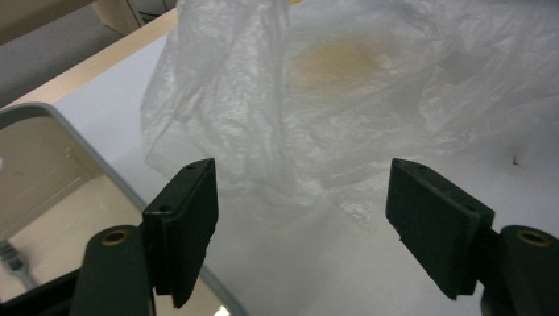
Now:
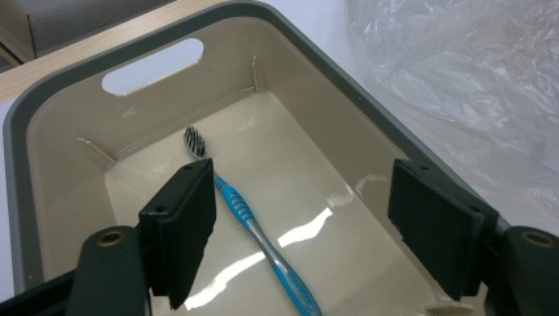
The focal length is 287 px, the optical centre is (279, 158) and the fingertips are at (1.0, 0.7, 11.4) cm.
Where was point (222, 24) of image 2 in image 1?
[9, 129]
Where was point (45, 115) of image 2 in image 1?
out of view
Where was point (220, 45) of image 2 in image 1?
[21, 148]
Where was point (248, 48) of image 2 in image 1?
[54, 143]
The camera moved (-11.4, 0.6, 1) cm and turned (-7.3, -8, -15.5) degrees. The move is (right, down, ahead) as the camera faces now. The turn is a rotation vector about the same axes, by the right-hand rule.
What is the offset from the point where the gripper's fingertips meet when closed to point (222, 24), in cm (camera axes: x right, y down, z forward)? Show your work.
Same point in image 1: (9, 129)
Lens distortion: small
Without the rotation = (9, 129) rotated by (7.3, 8, 15.5) degrees = (88, 36)
Parallax in x = 88 - 222 = -134 px
Pixels from centre = 88 - 279 = -191 px
Depth = (focal length * move right - pixels from centre * move ahead) / parallax = (287 * (-11.4) - (-191) * 1) / (-134) = (-3271.8 - (-191)) / (-134) = -3080.8 / (-134) = 23.0 cm
Right of the camera = (x - centre x) * depth / focal length = (222 - 279) * 23.0 / 287 = -4.6 cm
Down from the camera = (y - centre y) * depth / focal length = (24 - 158) * 23.0 / 287 = -10.7 cm
From the fingertips = (right, down, depth) - fingertips = (-4.6, -10.7, 23.0) - (1.0, 0.7, 11.4) = (-5.6, -11.4, 11.6) cm
Would the fingertips close on that exact spot? no
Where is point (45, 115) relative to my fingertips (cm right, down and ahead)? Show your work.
Same point in image 1: out of view, so can't triangulate
Depth: about 20.0 cm
Right of the camera: about -16.5 cm
Down from the camera: about -3.0 cm
From the fingertips = (right, down, depth) - fingertips = (-16.5, -3.0, 20.0) - (1.0, 0.7, 11.4) = (-17.5, -3.7, 8.6) cm
Would the fingertips close on that exact spot? no
